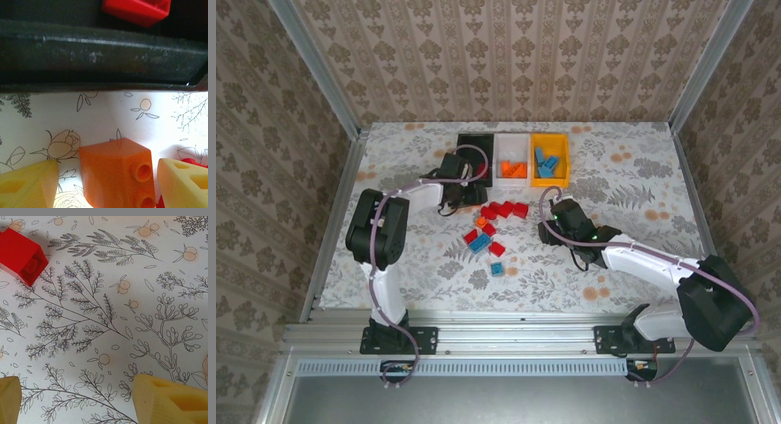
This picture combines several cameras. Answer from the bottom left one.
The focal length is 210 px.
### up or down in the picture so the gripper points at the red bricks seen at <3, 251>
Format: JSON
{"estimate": "up"}

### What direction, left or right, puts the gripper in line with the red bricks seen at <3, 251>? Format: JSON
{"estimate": "left"}

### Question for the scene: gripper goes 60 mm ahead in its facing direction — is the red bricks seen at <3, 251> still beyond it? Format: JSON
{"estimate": true}

